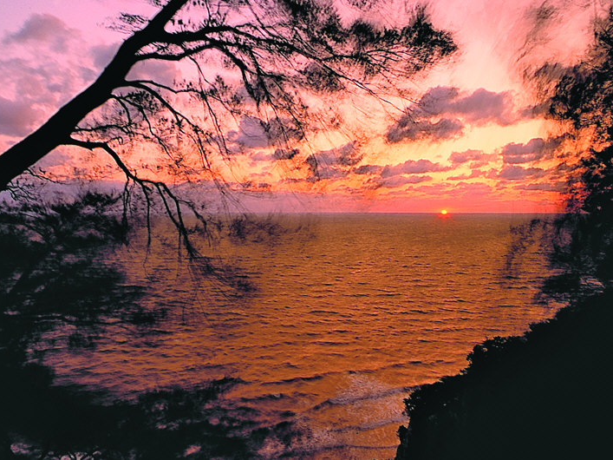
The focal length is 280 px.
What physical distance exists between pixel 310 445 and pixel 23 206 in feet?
29.9

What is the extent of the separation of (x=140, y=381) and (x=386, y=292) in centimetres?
1902

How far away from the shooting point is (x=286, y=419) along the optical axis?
8.46 meters

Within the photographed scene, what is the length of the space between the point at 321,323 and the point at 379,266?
21.7 m

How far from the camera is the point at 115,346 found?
43.9 ft

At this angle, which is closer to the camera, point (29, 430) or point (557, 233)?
point (29, 430)

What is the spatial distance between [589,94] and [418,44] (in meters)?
9.94

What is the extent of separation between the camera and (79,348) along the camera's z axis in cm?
1317

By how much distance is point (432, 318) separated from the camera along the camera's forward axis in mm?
17902

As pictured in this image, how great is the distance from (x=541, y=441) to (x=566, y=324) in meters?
3.52

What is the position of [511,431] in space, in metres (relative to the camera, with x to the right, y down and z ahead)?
(2.67, 2.64, 3.66)

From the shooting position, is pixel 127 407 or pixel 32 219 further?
pixel 127 407

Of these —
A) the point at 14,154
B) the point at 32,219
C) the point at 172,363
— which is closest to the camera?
the point at 14,154

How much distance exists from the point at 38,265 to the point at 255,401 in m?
7.62

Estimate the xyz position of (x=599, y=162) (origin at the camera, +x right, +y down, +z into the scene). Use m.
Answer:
(11.35, -2.60, 10.96)

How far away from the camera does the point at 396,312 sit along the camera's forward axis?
19.1 metres

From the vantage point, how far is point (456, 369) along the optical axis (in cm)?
1153

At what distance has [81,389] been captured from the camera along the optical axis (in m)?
9.67

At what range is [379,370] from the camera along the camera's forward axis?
454 inches

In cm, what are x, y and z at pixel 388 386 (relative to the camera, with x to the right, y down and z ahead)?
(302, 586, 1036)

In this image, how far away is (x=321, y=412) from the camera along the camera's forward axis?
8.80 meters

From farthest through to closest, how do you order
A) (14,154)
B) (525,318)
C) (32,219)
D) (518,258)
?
(518,258) → (525,318) → (32,219) → (14,154)
